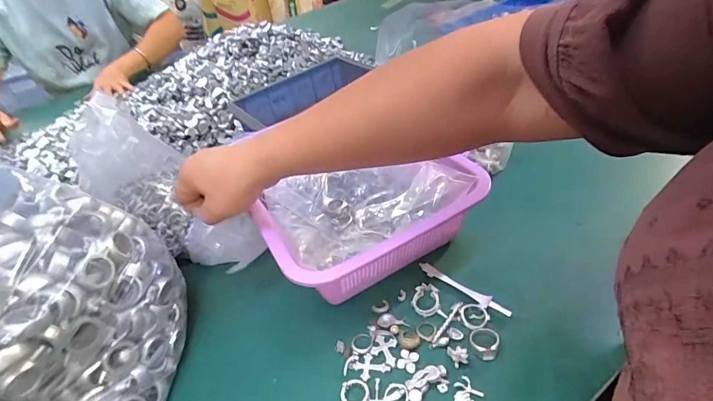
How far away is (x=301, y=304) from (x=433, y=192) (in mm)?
181

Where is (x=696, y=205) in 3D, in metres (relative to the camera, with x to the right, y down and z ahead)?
(0.179, 0.003, 0.209)

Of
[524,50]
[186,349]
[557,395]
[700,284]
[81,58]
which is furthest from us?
[81,58]

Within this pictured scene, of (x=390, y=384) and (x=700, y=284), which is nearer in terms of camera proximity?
(x=700, y=284)

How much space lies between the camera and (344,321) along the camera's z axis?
380mm

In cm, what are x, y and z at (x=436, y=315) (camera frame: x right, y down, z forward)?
(7.5, 10.8, 37.2)

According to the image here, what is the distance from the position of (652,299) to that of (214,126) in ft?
2.181

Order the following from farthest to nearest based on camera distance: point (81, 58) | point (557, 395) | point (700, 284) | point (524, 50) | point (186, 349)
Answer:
point (81, 58)
point (186, 349)
point (557, 395)
point (524, 50)
point (700, 284)

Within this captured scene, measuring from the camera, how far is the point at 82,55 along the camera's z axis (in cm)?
100.1

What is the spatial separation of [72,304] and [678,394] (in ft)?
1.204

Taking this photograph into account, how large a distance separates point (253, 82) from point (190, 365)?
54.6cm

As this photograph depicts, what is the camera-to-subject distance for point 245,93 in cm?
74.2

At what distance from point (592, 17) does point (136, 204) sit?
451 millimetres

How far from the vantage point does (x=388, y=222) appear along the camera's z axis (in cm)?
42.4

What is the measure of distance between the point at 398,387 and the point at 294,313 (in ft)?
0.414

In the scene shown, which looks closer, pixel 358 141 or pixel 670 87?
pixel 670 87

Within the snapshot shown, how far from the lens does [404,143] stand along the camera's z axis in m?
0.321

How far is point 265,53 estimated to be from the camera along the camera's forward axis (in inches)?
31.89

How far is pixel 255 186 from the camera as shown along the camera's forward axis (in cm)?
34.4

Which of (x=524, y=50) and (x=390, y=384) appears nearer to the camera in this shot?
(x=524, y=50)

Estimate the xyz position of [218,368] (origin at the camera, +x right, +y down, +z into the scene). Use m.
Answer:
(-0.126, 0.154, 0.363)

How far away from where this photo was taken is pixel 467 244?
17.36 inches

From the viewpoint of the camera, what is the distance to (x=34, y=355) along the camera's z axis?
0.830ft
